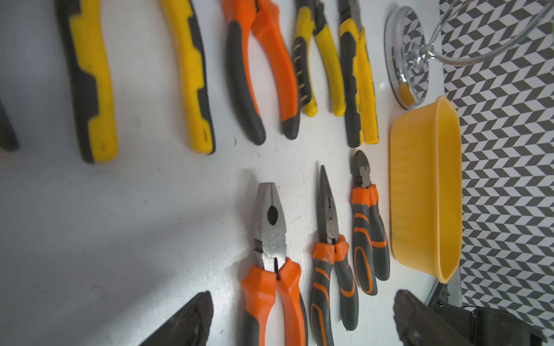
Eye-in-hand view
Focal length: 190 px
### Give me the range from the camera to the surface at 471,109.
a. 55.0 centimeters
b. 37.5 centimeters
a. 55.0 centimeters

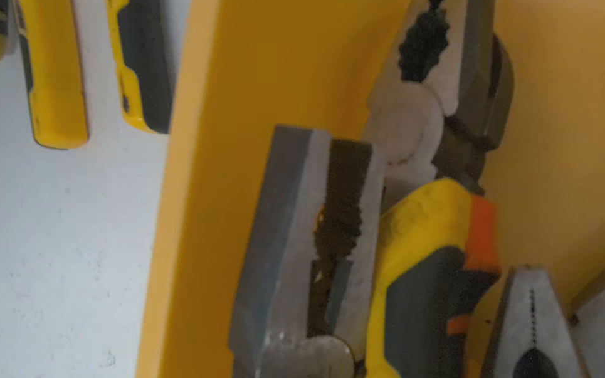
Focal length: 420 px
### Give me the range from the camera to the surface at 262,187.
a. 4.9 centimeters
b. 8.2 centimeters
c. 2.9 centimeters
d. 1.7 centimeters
b. 8.2 centimeters

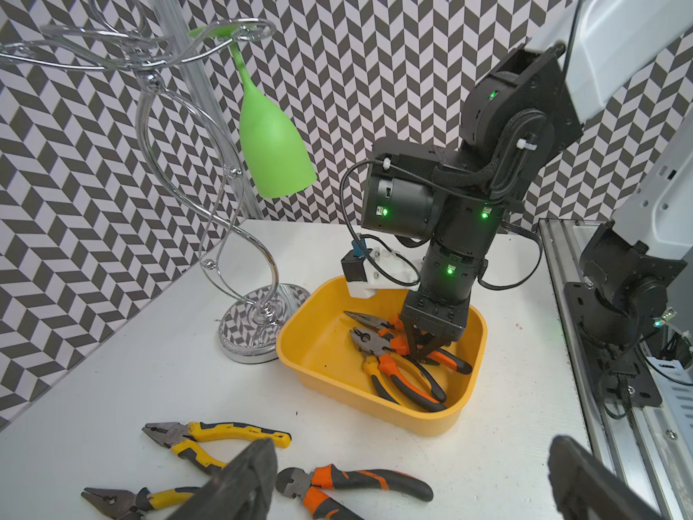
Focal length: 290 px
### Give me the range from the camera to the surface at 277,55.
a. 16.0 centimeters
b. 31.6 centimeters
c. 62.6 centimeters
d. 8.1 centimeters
c. 62.6 centimeters

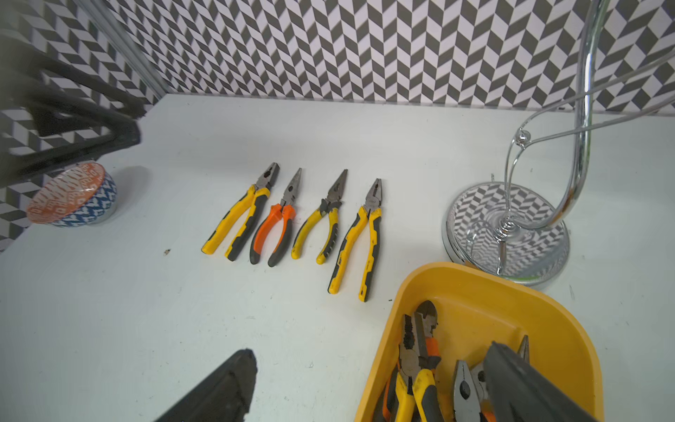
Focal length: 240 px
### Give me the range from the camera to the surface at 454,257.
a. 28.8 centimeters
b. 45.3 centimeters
a. 28.8 centimeters

